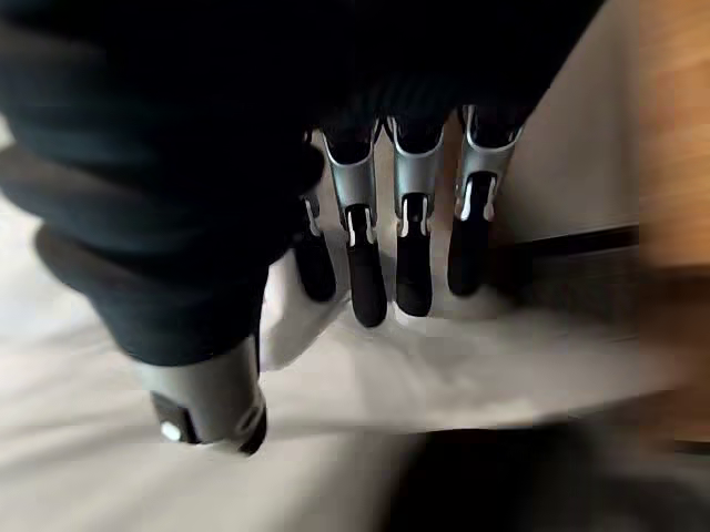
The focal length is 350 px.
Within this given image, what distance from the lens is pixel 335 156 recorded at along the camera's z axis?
0.424ft

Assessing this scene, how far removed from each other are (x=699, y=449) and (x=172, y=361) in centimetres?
20.0

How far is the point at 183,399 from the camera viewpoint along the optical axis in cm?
9.0

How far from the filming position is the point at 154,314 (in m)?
0.072

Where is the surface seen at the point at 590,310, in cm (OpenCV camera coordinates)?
(13.3, 1.5, 18.5)

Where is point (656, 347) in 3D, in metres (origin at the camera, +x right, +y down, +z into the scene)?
(0.150, 0.031, 0.165)

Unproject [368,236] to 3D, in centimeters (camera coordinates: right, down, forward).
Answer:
(1.3, -2.0, 15.1)

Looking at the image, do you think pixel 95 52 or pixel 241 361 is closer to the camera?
pixel 95 52

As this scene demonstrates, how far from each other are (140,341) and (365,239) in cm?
9.7

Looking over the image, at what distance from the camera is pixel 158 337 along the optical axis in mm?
77

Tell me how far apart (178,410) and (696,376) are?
20.6cm

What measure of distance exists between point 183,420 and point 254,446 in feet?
0.097

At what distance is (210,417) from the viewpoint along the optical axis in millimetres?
95

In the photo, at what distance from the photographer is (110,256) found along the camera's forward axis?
6.4 centimetres

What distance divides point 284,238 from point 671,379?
7.42 inches

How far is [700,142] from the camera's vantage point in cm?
16.8

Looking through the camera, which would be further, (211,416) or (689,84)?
(689,84)

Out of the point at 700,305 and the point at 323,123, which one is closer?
the point at 323,123

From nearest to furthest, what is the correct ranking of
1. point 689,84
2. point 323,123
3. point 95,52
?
point 95,52, point 323,123, point 689,84

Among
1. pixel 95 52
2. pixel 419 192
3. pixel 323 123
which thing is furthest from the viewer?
pixel 419 192

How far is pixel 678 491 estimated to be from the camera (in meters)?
0.132

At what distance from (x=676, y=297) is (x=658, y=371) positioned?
0.120 feet

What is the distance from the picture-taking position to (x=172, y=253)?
63 mm
